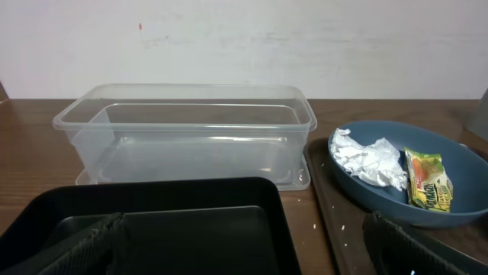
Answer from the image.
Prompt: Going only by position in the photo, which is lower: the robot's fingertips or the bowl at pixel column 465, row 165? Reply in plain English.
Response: In the photo, the robot's fingertips appear lower than the bowl at pixel column 465, row 165.

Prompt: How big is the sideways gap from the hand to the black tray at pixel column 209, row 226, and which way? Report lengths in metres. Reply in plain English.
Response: The side-to-side move that centers the gripper on the black tray at pixel column 209, row 226 is 0.043 metres left.

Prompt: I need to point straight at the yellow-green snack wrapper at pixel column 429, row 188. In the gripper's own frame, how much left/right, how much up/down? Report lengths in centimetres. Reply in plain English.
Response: To line the gripper up with the yellow-green snack wrapper at pixel column 429, row 188 in its own frame, it should move 24.3 centimetres right and 13.0 centimetres down.

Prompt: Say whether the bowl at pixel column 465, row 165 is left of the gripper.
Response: no

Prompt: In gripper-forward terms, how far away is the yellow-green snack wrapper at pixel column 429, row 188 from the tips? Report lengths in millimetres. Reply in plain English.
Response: Measured along the approach axis, the fingertips are short of the yellow-green snack wrapper at pixel column 429, row 188 by 192 millimetres.

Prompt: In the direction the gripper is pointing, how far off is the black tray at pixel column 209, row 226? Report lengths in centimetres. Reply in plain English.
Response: Along the tool axis, the black tray at pixel column 209, row 226 sits beyond the tool tip by 14.6 centimetres.

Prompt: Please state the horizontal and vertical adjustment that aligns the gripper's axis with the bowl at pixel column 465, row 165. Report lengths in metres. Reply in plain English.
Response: The sideways and vertical offset from the gripper's axis to the bowl at pixel column 465, row 165 is 0.304 metres right and 0.111 metres down.

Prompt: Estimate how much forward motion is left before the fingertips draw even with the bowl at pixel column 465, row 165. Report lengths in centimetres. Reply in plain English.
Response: The gripper's remaining advance to be level with the bowl at pixel column 465, row 165 is 21.9 centimetres.

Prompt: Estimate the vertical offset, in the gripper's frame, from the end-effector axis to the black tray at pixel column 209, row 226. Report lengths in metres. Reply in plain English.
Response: The up/down offset of the black tray at pixel column 209, row 226 from the tool axis, in the gripper's own frame, is 0.150 metres down.

